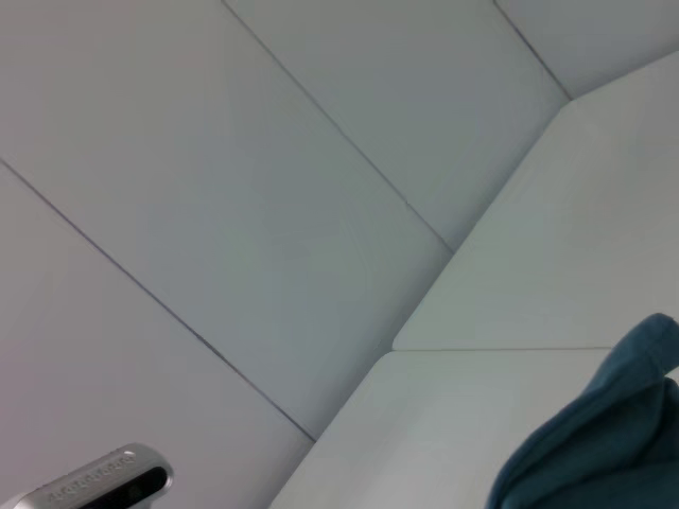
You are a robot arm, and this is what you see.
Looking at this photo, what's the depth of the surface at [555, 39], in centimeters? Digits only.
112.0
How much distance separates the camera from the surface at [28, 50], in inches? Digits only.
33.6
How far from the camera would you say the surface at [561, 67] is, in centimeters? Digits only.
116.0
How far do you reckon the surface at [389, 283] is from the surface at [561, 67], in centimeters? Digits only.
50.8
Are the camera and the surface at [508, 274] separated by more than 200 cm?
No
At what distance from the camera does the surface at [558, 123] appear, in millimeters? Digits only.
1150
